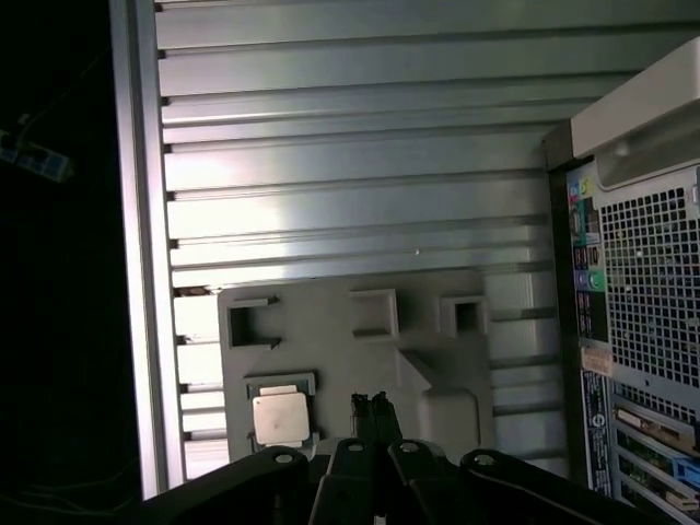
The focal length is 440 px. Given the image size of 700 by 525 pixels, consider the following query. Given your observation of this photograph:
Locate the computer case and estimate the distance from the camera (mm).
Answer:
[640,307], 273 mm

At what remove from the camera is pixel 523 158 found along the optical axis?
1.190 feet

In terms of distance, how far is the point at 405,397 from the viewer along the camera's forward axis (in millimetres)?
353

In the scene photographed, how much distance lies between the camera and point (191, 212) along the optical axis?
1.171 ft

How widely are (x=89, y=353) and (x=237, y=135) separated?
1.074 m

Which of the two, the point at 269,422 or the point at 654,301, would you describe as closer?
the point at 654,301

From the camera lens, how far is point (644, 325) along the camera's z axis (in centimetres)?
27.0

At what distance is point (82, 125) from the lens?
1174mm

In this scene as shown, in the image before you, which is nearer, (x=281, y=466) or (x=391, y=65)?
(x=281, y=466)

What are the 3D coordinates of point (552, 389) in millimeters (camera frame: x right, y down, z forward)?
(172, 100, 361)

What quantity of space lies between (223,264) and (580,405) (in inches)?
12.23

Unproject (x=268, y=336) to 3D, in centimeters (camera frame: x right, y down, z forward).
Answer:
(-6.4, 5.3, 35.1)

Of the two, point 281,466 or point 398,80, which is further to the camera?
point 398,80

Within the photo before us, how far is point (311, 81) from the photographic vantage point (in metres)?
0.360

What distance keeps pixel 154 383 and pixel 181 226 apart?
5.15 inches

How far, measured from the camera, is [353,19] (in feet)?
1.183

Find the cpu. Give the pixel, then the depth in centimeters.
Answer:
(279, 418), 33.5 centimeters

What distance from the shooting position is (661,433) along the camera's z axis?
28.1 centimetres

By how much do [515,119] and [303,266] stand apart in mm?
216
